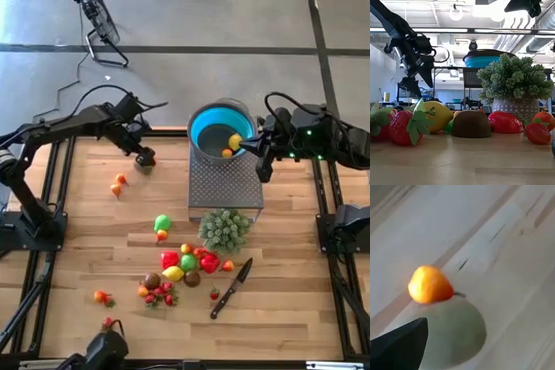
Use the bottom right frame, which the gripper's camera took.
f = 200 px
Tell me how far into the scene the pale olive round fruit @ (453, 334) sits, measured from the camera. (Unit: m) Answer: About 0.140 m
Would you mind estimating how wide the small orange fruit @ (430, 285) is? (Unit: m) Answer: About 0.032 m
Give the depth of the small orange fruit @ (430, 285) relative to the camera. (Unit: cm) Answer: About 15.3 cm
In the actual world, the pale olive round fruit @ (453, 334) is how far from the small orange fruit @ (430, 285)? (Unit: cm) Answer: About 4.2 cm
